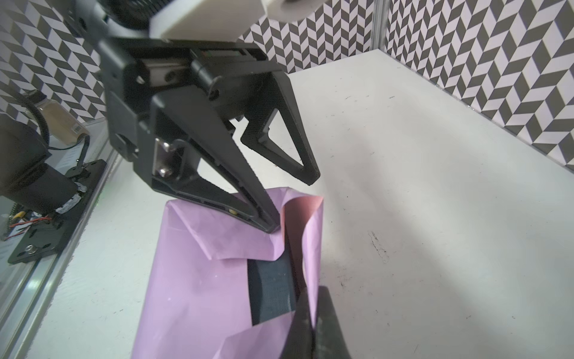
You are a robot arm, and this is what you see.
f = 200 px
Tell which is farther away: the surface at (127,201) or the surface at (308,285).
surface at (127,201)

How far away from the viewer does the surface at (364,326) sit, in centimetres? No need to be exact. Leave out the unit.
20

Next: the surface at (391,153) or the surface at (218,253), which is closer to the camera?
surface at (218,253)

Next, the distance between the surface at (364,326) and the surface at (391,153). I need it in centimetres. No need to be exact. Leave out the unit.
25

